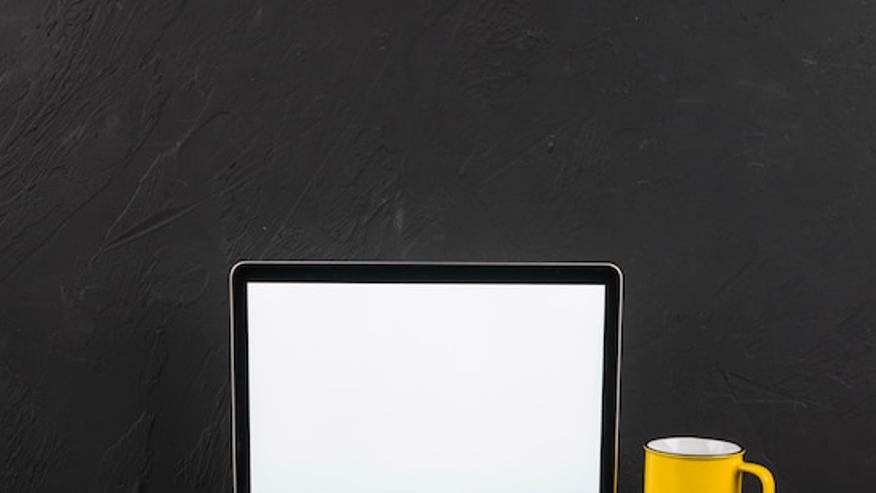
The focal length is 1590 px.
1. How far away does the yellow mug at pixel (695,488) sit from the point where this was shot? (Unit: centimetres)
121.7 centimetres
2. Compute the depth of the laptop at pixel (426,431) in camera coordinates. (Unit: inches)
49.5 inches
